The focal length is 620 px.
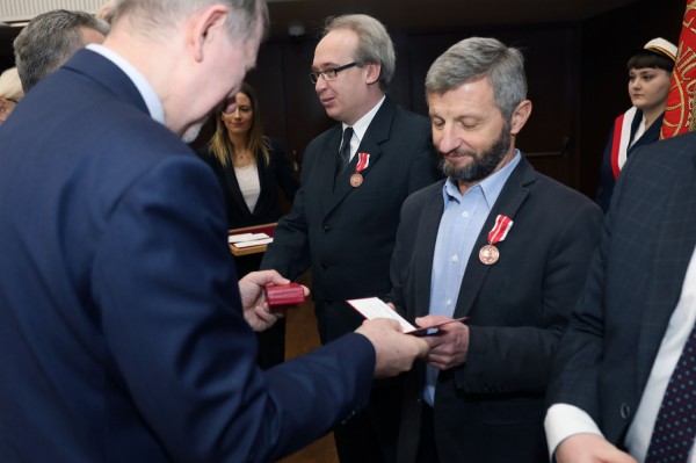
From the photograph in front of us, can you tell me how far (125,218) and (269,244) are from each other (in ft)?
7.38

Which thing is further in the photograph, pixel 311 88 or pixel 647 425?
pixel 311 88

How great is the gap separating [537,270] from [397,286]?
532 mm

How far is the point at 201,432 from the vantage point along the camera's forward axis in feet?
2.98

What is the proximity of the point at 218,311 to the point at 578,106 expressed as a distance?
8262mm

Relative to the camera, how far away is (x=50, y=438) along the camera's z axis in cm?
96

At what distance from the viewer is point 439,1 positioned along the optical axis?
19.7ft

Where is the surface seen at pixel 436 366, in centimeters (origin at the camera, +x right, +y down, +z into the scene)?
(24, 36, 169)

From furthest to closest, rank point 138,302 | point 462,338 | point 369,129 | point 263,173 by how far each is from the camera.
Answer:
point 263,173, point 369,129, point 462,338, point 138,302

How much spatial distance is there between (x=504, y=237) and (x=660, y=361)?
2.03 feet

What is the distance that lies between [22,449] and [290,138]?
7.69m

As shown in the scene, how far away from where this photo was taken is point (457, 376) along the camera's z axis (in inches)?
67.7

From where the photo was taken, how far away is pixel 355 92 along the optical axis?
2676 mm

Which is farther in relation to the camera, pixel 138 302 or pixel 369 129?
pixel 369 129

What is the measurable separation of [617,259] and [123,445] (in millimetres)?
981

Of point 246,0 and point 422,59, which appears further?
point 422,59

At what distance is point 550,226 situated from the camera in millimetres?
1683

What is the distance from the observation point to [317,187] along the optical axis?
8.86ft

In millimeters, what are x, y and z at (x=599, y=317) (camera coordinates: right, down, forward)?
(548, 187, 1362)

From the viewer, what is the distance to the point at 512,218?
1.73 metres

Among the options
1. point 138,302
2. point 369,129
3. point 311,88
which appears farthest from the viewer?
point 311,88

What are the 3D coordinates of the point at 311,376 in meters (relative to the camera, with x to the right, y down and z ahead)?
(-0.06, 0.25, 1.10)

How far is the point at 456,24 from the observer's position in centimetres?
802
